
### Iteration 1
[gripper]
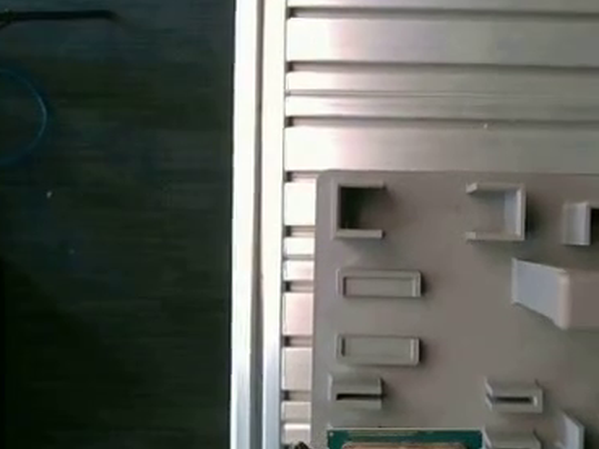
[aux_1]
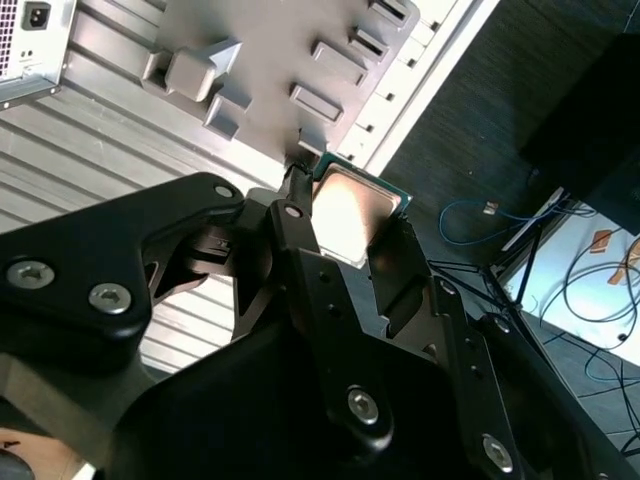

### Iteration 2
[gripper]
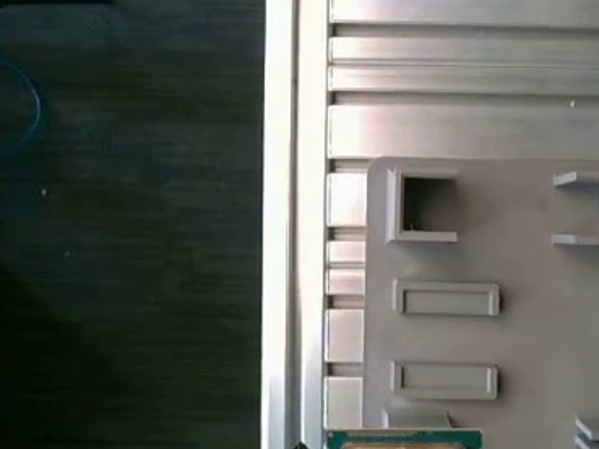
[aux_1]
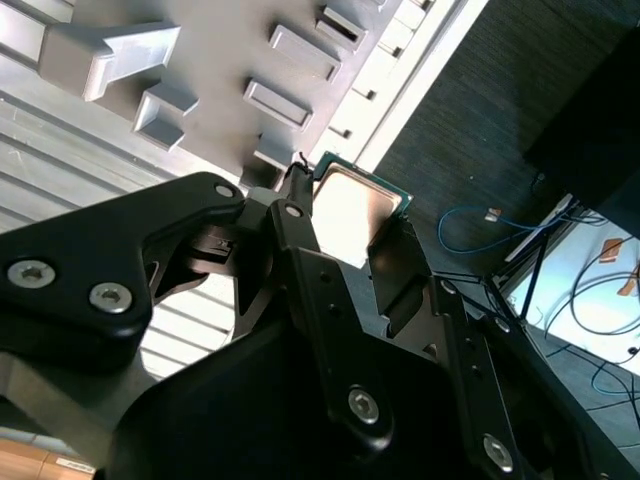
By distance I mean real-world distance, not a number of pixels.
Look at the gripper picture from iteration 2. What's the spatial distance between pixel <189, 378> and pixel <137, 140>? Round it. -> 19 inches
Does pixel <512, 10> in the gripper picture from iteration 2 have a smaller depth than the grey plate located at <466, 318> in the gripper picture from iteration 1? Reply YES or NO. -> YES
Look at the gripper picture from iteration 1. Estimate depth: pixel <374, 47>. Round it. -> 18 inches
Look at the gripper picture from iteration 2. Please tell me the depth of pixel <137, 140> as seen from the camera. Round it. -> 50 inches
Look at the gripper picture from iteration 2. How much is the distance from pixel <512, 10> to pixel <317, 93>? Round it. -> 5 inches
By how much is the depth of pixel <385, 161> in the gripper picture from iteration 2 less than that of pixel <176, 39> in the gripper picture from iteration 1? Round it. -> 39 inches
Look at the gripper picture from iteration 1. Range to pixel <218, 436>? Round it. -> 53 inches
